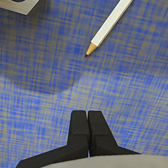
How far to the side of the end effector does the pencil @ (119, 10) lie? Right: 3.4 centimetres
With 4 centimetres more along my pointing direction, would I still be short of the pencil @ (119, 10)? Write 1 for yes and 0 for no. 1
